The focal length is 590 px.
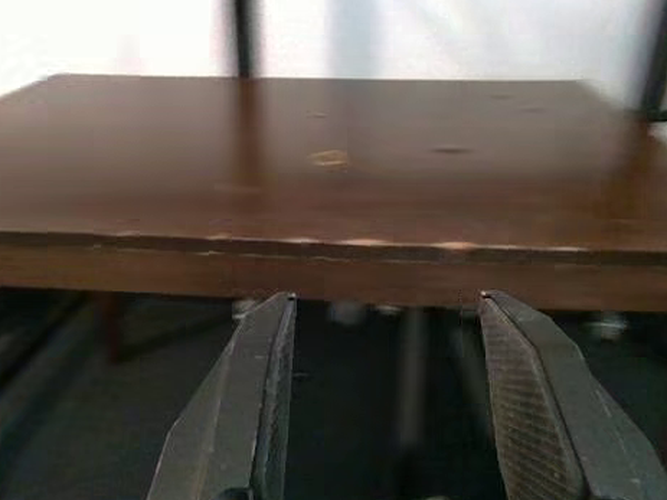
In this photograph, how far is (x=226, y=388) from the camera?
80mm

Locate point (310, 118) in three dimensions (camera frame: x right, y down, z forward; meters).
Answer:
(-0.032, -0.183, 0.803)

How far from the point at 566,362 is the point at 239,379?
0.04m

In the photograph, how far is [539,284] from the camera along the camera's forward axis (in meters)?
0.43

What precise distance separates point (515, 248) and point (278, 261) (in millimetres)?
174

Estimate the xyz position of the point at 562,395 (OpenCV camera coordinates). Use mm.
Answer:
(30, 19, 76)

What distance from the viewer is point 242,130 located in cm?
77.2

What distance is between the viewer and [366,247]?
430mm

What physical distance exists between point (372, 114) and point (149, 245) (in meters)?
0.46

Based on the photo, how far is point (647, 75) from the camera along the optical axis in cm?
107.1

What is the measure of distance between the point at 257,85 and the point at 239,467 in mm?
917

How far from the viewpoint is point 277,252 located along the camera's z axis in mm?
436

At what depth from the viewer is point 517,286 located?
1.422 feet

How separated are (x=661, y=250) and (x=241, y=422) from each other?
42.7 centimetres

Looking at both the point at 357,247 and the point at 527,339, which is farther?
the point at 357,247

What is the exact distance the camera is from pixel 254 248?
17.19 inches

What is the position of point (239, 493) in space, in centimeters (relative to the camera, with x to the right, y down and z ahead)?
(-1.0, 2.7, 6.5)

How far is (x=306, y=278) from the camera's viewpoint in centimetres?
43.9
